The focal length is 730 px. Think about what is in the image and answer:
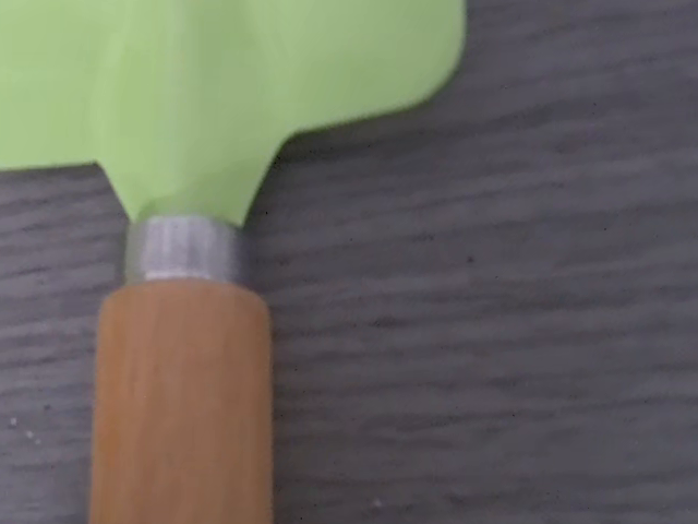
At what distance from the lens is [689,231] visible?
10.7cm

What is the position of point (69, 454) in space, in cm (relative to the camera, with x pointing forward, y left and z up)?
(10.3, 4.3, -2.7)

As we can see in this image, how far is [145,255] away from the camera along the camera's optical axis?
0.308 feet

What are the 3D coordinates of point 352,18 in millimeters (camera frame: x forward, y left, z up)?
(107, 1, 31)

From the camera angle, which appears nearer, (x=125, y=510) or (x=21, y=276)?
(x=125, y=510)

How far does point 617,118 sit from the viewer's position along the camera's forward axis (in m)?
0.109

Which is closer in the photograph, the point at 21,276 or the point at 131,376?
the point at 131,376

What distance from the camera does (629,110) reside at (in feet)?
0.358

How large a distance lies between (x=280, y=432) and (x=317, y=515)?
12 mm

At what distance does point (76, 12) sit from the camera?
107 mm

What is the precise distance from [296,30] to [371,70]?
1.2cm

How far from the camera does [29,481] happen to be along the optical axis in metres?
0.103

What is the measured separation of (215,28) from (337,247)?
1.31 inches

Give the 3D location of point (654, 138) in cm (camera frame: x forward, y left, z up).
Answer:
(10.9, -3.8, 1.4)

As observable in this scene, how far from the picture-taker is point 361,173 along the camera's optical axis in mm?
109

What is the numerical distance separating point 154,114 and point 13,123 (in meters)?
0.023

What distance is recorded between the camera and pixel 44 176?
4.29 inches

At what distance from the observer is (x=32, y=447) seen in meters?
0.103

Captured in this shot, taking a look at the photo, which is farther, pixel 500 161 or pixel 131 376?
pixel 500 161

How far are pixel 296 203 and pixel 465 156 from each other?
24 millimetres

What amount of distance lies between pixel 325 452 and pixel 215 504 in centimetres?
2.5
